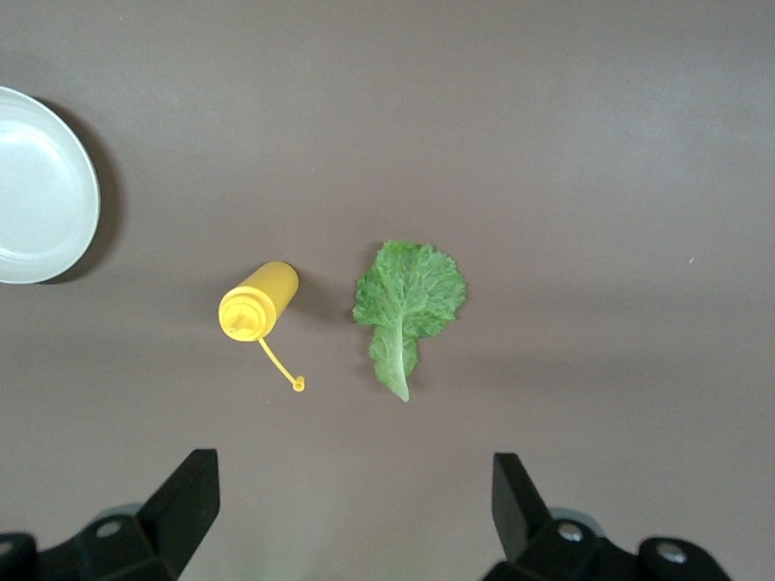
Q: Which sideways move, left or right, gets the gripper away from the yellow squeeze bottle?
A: right
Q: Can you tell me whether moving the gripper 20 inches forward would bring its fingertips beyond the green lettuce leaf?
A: yep
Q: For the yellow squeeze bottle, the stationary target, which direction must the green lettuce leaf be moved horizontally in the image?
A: left
